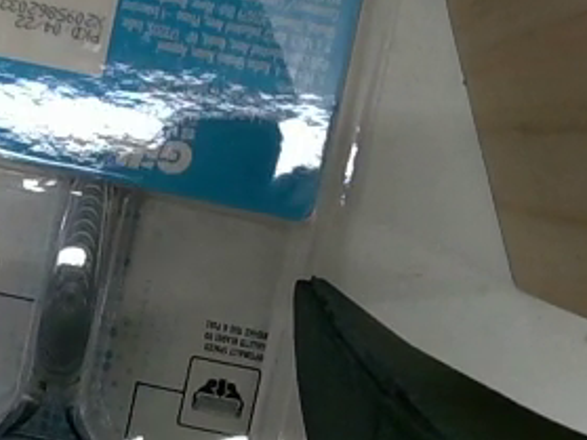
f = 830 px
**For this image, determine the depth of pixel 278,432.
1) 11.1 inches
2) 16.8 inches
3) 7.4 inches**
3) 7.4 inches

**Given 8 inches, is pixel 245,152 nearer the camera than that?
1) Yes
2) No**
1) Yes

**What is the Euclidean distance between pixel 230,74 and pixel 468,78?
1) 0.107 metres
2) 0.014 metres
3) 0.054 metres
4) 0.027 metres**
3) 0.054 metres

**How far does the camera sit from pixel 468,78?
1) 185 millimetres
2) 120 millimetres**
1) 185 millimetres

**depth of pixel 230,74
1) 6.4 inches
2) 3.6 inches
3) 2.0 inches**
1) 6.4 inches

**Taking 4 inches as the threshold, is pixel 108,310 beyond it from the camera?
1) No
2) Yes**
2) Yes

